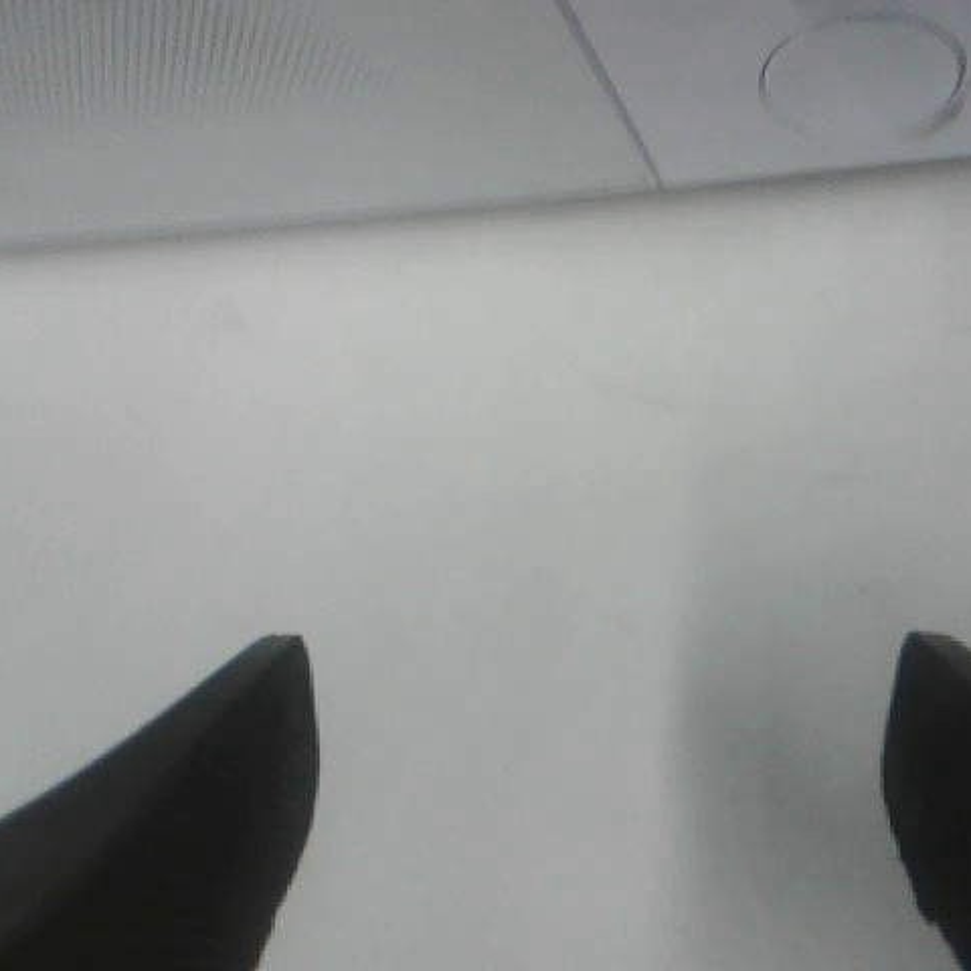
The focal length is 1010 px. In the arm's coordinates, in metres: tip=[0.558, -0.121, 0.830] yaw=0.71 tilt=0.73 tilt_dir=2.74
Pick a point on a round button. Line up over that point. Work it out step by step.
Round button: at (862, 79)
Where the gripper would land: (748, 719)
Error right in the picture ~ 0.034 m
Error up in the picture ~ 0.110 m
Picture right, in the arm's axes = (cos(yaw), sin(yaw)) = (cos(0.71), sin(0.71)) = (0.758, 0.652)
Picture up, in the arm's axes = (-sin(yaw), cos(yaw)) = (-0.652, 0.758)
Move = error right * picture right + error up * picture up = 0.034 * (0.758, 0.652) + 0.110 * (-0.652, 0.758) = (-0.046, 0.106) m
New position = tip + move = (0.558, -0.121) + (-0.046, 0.106) = (0.512, -0.015) m
Length of the move = sqrt((-0.046)**2 + 0.106**2) = 0.116 m
Lined up before the move (within 0.02 m)? 0.116 >= 0.02, so no
